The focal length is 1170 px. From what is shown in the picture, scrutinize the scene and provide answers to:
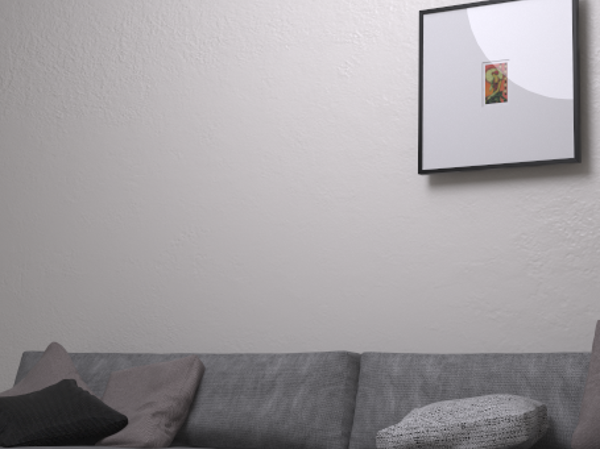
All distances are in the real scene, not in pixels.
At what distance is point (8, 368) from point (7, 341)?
11 centimetres

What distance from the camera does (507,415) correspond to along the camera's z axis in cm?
290

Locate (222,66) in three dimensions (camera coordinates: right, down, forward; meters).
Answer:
(-0.30, -0.61, 4.54)

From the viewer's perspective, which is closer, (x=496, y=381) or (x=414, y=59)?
(x=496, y=381)

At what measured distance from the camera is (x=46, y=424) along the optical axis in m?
3.71

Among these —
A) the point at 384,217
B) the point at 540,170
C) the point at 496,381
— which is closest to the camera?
the point at 496,381

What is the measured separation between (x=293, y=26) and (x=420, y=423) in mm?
1893

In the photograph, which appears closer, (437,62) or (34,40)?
(437,62)

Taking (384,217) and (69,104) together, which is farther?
(69,104)

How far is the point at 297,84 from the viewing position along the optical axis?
14.2 feet

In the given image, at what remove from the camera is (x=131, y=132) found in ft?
15.6

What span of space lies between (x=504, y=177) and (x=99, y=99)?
6.07 feet

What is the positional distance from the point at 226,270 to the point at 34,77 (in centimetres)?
134

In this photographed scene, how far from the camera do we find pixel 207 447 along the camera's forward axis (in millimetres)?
3976

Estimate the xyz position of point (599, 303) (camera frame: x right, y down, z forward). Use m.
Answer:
(0.94, 0.25, 3.60)

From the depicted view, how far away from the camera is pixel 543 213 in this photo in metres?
3.73

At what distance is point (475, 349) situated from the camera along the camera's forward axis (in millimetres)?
3820

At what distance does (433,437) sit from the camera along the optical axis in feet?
9.66

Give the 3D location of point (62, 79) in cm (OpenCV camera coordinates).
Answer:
(-98, -61, 500)

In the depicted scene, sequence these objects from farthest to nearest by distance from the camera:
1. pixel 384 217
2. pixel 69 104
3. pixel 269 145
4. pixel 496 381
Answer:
pixel 69 104 > pixel 269 145 > pixel 384 217 > pixel 496 381

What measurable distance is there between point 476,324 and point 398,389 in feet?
1.37

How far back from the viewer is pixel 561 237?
12.1 feet

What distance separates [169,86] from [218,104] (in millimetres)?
262
